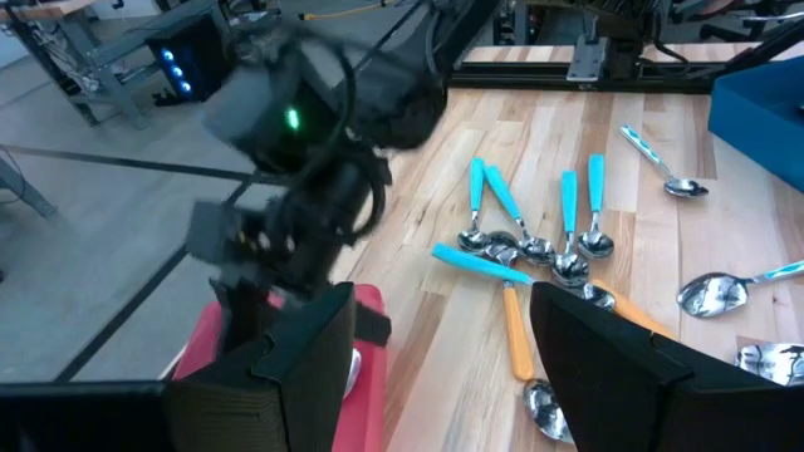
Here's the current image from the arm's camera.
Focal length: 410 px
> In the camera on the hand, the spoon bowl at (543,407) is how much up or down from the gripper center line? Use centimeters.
20.2 cm down
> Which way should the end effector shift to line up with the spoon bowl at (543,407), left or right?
right
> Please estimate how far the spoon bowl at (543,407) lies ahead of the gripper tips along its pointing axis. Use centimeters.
17.4 cm
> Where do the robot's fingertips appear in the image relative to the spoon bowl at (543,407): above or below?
above
